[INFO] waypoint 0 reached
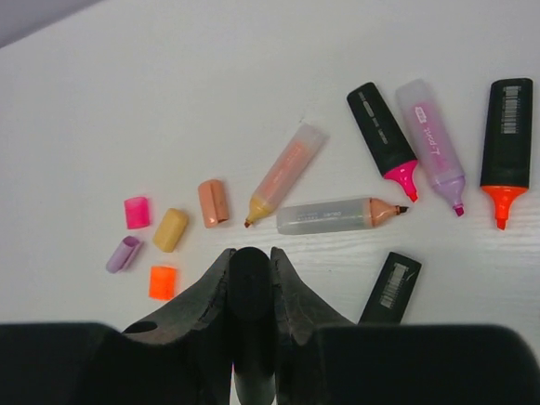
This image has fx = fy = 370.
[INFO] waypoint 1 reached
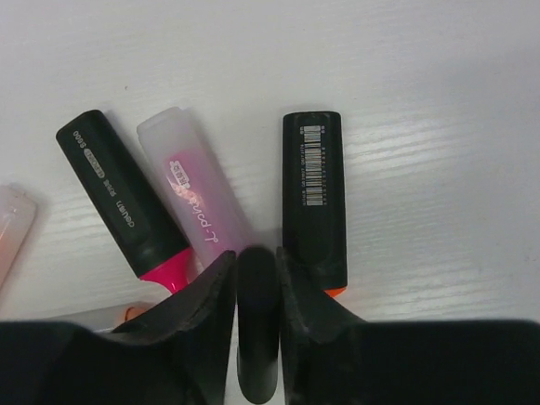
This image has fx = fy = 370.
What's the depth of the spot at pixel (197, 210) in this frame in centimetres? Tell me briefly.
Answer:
About 15.4 centimeters from the camera.
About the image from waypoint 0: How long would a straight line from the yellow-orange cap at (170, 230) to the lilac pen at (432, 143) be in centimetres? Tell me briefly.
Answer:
Approximately 24.0 centimeters.
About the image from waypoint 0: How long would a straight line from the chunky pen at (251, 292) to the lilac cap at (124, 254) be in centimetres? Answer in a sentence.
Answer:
I'd say 31.3 centimeters.
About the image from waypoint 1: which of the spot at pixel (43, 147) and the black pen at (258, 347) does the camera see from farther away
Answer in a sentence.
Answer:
That would be the spot at pixel (43, 147).
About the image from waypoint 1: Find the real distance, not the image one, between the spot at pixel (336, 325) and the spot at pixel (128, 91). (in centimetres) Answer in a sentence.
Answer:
It comes to 14.0 centimeters.
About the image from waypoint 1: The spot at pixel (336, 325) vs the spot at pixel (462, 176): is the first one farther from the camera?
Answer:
nope
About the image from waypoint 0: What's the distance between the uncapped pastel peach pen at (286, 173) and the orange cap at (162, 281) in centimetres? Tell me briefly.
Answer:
Close to 16.5 centimeters.
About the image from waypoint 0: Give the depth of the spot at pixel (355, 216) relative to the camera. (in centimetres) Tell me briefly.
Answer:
Estimated at 27.9 centimeters.
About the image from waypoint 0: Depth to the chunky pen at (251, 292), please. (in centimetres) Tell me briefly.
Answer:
Close to 10.0 centimeters.
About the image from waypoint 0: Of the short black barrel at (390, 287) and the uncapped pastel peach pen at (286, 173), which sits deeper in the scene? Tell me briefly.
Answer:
Probably the uncapped pastel peach pen.
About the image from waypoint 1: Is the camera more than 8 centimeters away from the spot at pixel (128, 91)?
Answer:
yep
